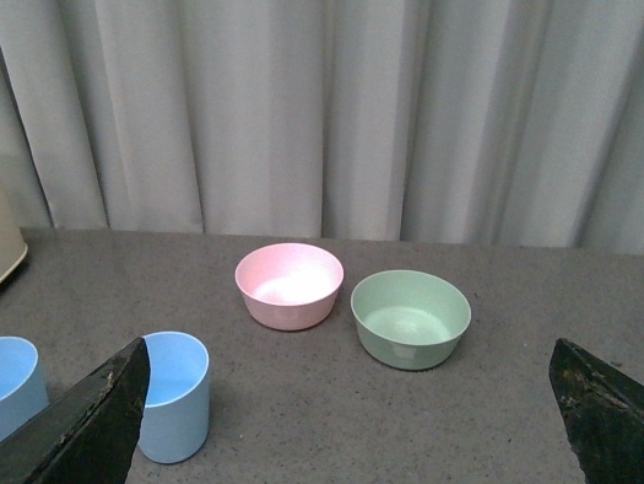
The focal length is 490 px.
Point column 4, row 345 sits 38.6cm from the camera.
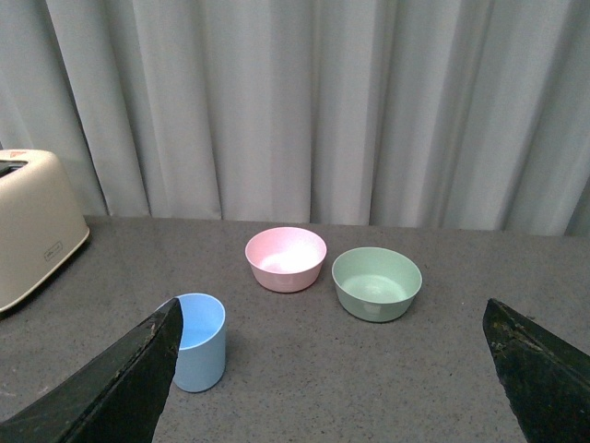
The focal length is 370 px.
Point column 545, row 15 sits 51.2cm from the camera.
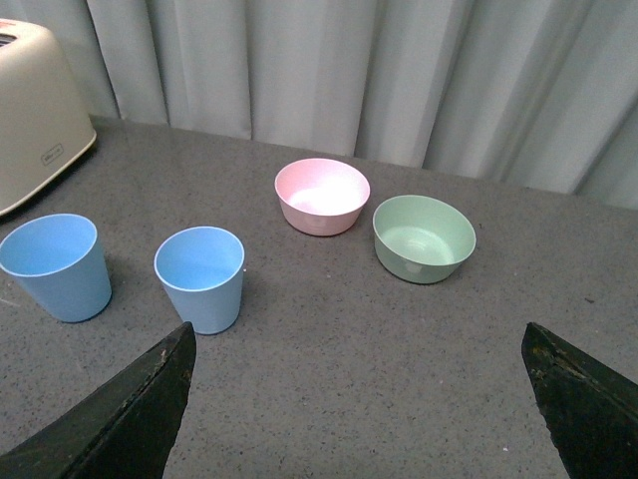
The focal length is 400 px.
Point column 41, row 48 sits 47.1cm from the camera.
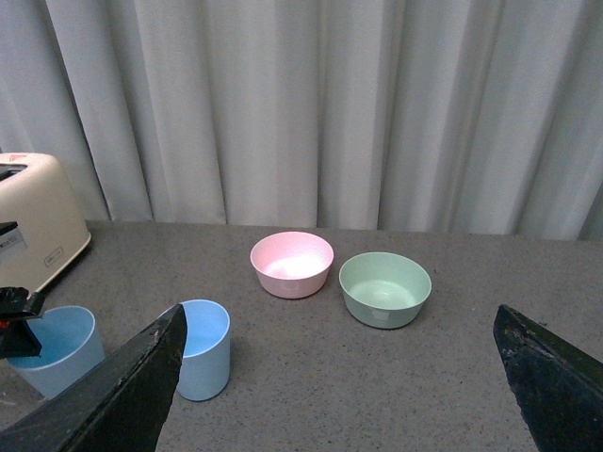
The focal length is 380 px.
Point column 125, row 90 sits 60.6cm from the camera.
